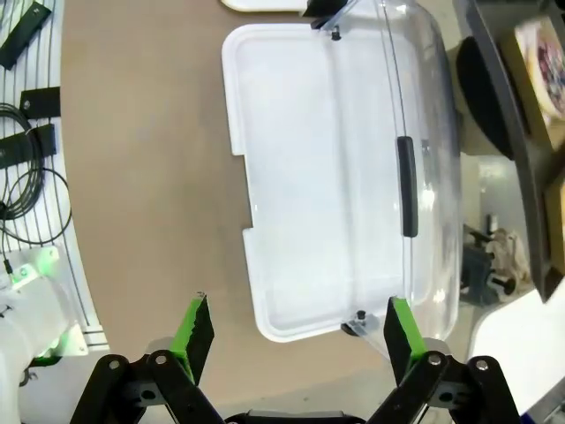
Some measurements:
depth order the spot at pixel (443,172) vs the spot at pixel (170,231) - farther: The spot at pixel (170,231).
farther item, the spot at pixel (226,155) vs the spot at pixel (468,176): The spot at pixel (468,176).
the spot at pixel (164,242) range from camera: 16.7 inches.
camera-to-spot at pixel (357,134) distance: 18.0 inches.
the spot at pixel (189,277) camera range: 17.3 inches.
